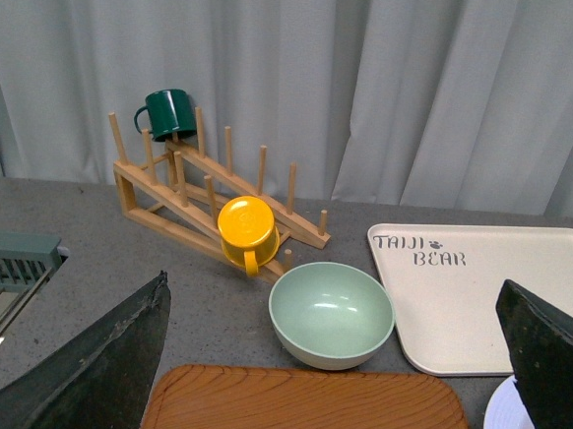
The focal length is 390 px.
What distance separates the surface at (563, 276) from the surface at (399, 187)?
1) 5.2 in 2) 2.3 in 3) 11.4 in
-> 3)
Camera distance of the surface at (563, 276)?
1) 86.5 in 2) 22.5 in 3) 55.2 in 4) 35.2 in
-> 2)
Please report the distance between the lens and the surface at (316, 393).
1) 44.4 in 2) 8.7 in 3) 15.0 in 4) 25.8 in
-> 3)
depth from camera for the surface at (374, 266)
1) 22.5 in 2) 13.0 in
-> 1)
